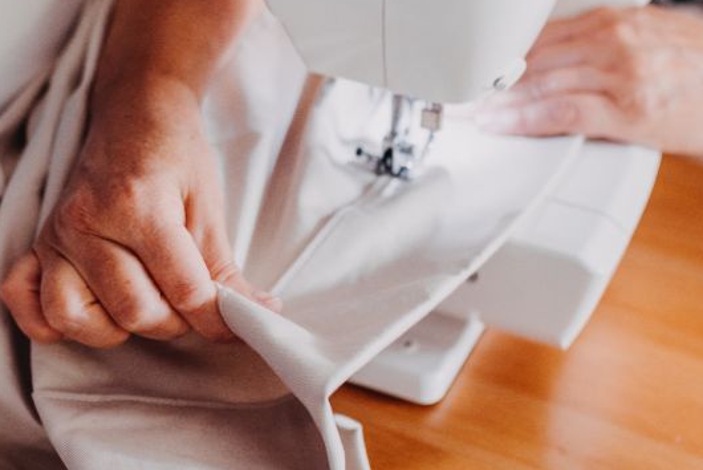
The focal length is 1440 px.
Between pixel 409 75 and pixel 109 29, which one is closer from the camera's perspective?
pixel 409 75

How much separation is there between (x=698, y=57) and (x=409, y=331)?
33cm

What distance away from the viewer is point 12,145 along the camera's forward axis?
0.96 metres

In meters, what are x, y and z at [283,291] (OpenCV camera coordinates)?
(-0.04, 0.03, 0.88)

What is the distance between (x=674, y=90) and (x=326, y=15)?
1.11 ft

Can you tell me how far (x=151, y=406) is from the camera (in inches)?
31.6

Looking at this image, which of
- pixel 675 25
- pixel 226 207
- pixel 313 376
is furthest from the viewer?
pixel 675 25

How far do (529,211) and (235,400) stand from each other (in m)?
0.22

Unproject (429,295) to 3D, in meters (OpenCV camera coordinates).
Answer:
(0.04, 0.03, 0.84)

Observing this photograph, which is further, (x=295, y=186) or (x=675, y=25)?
(x=675, y=25)

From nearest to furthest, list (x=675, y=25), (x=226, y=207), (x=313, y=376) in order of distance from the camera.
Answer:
(x=313, y=376) < (x=226, y=207) < (x=675, y=25)

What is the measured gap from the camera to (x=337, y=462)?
0.74m

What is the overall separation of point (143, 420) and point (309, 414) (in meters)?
0.09

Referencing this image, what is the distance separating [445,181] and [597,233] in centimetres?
10

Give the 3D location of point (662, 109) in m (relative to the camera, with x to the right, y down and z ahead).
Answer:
(0.21, -0.09, 1.04)

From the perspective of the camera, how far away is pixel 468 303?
0.93 m

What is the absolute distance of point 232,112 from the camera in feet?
3.16

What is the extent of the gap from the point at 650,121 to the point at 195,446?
1.39 feet

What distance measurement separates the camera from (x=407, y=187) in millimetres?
929

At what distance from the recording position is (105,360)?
83 centimetres

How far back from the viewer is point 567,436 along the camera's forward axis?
925 millimetres

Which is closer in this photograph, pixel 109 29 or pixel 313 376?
pixel 313 376

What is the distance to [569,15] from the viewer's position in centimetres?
110
